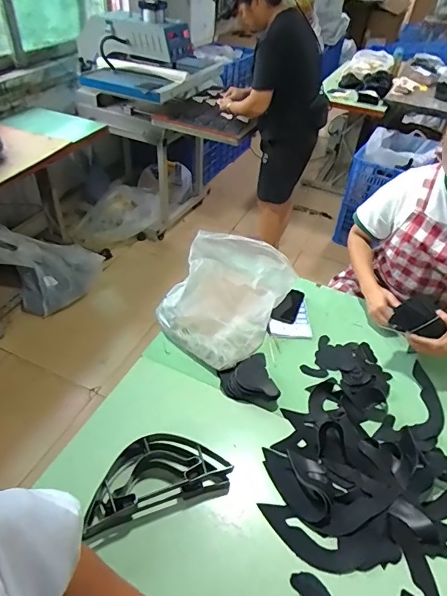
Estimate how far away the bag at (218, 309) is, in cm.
117.0
